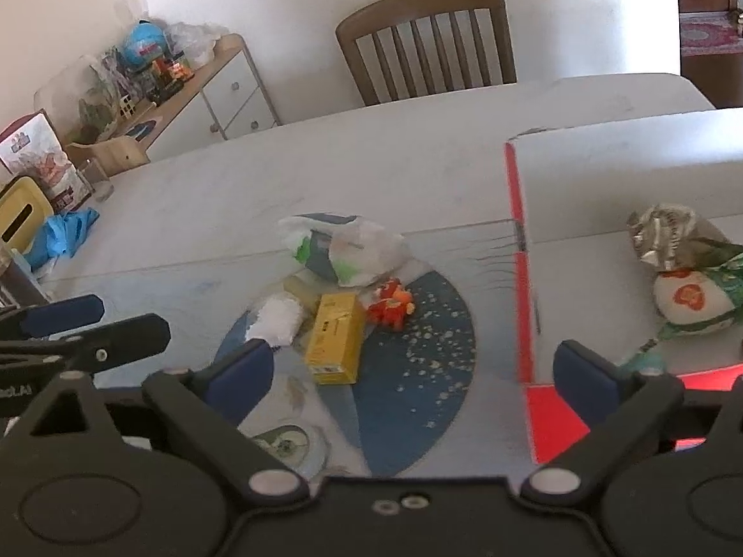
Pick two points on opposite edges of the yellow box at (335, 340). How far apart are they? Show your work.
Actual size ≈ 7.8 cm
Endpoints: (327, 385), (345, 291)
Size in the image = √((345 - 327)² + (385 - 291)²) = 96 px
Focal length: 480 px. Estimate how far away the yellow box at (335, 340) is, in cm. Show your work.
Depth = focal length × actual size / size in the image = 480 × 7.8 / 96 = 39.0 cm
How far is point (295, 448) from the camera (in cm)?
30.8
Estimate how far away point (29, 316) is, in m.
0.21
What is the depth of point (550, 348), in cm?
33.0
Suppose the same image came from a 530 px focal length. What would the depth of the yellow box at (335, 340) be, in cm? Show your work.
Depth = focal length × actual size / size in the image = 530 × 7.8 / 96 = 43.1 cm
